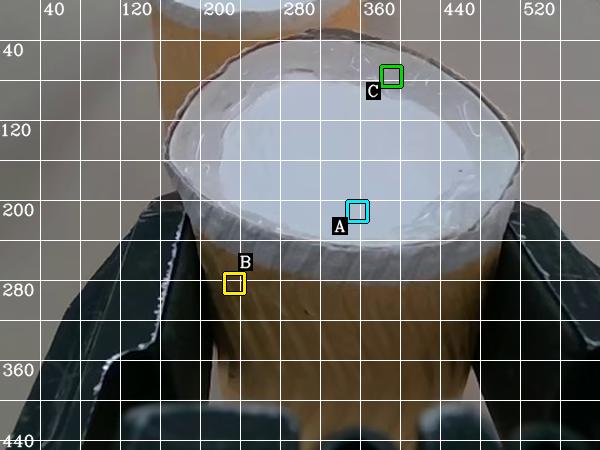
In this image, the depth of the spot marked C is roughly 0.092 m.
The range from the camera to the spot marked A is 0.071 m.
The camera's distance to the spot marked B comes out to 0.072 m.
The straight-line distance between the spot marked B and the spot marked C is 0.044 m.
